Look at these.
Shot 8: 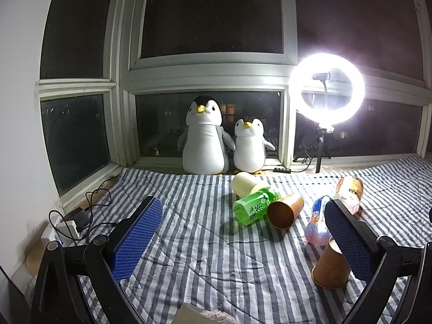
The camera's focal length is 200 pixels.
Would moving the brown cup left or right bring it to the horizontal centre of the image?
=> left
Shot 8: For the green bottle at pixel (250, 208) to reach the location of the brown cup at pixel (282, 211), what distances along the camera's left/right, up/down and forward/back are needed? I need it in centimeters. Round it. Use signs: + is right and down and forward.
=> (+8, +1, +0)
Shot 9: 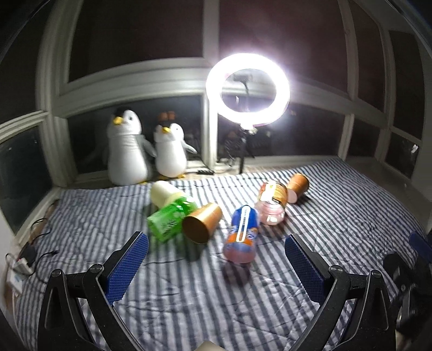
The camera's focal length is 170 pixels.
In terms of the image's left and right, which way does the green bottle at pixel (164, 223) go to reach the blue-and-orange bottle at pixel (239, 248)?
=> right
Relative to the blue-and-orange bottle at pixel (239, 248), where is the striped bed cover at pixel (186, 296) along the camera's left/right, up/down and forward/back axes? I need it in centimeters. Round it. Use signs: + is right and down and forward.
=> (-9, +9, -4)
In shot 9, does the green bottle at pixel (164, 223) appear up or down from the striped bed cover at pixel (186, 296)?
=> up
